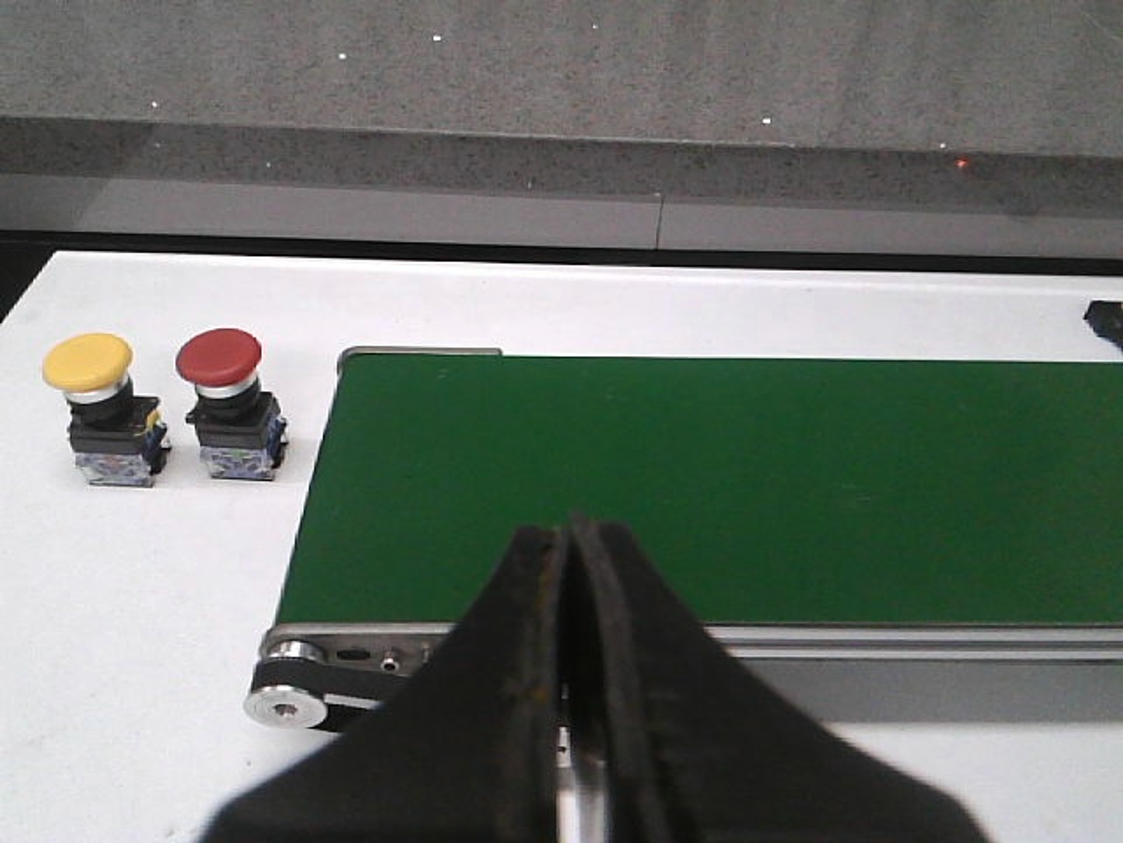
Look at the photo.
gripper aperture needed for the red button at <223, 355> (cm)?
roughly 4 centimeters

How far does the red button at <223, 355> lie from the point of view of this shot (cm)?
roughly 41 centimeters

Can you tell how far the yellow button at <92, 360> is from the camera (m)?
roughly 0.40 meters

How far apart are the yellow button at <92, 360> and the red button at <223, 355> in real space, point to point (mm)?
roughly 58 millimeters

